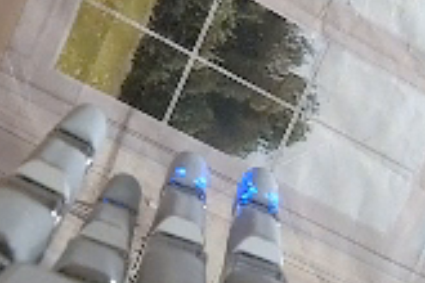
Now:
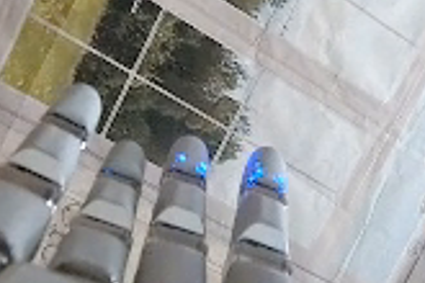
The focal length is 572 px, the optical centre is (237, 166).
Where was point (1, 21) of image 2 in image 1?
[56, 8]
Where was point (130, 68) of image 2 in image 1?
[190, 49]
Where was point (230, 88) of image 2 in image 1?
[296, 65]
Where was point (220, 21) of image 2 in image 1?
out of view
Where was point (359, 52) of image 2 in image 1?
out of view
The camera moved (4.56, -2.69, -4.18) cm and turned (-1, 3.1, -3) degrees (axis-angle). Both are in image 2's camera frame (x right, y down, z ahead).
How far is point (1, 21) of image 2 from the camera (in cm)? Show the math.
In image 1: (56, 8)
Lens distortion: small, but non-square pixels can throw off triangulation
Estimated depth ≈ 62.2 cm
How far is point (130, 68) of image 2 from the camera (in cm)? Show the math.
In image 1: (190, 49)
Lens distortion: small, but non-square pixels can throw off triangulation
Estimated depth ≈ 65.6 cm
